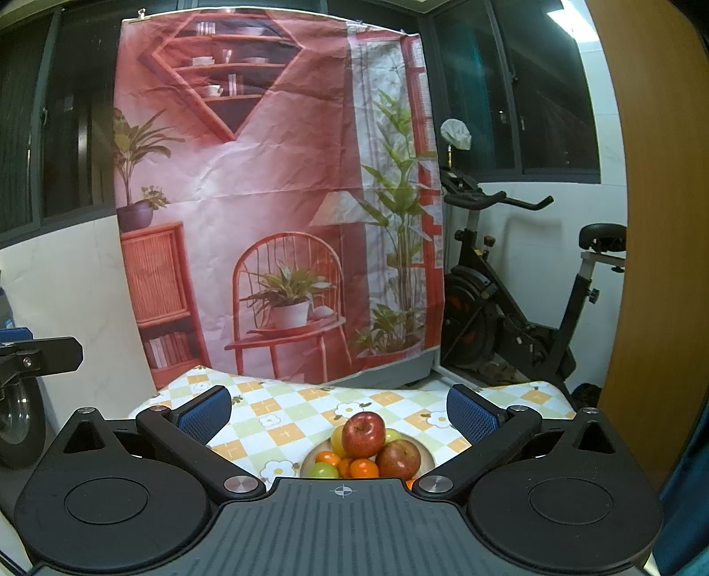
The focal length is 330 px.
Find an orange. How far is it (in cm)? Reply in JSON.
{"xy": [363, 466], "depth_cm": 39.4}
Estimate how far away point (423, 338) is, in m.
1.470
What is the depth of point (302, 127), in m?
1.010
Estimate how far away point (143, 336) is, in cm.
92.7
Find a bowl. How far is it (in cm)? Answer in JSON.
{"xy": [426, 461], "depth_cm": 43.9}
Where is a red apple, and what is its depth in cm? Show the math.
Pixel: (365, 430)
Edges: (341, 435), (385, 435)
Apparent size = 385 − 341 = 44 px
True size ≈ 5.8 cm
Distance = focal length × true size / apparent size = 330 × 5.8 / 44 = 43.5 cm
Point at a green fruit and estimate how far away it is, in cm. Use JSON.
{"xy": [318, 471], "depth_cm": 41.0}
